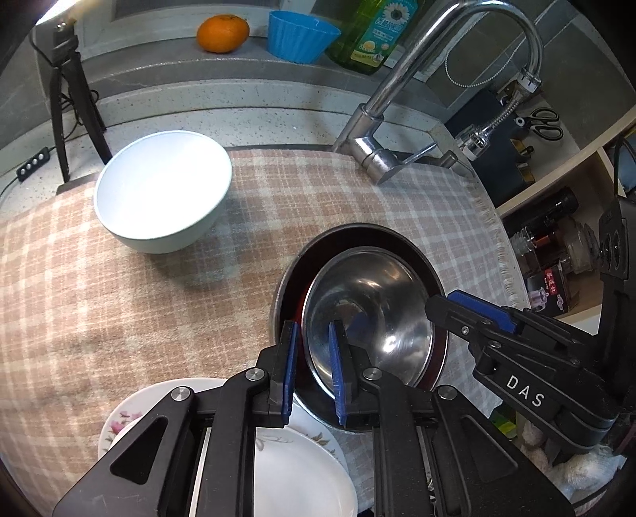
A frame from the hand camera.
- quick q: the steel bowl @ (378, 302) under 14cm from the cam?
1: Yes 2: No
- 2
- quick q: the pale bowl @ (163, 191) under 27cm from the cam?
1: Yes 2: No
- 1
- quick q: the larger dark bowl @ (286, 286) under 33cm from the cam?
1: No 2: Yes
- 2
- quick q: the white plate @ (301, 469) under 6cm from the cam?
1: No 2: Yes
- 1
- quick q: pixel (361, 117) under 11cm from the cam?
1: Yes 2: No
- 2
- quick q: pixel (456, 271) under 13cm from the cam?
1: Yes 2: No
- 2
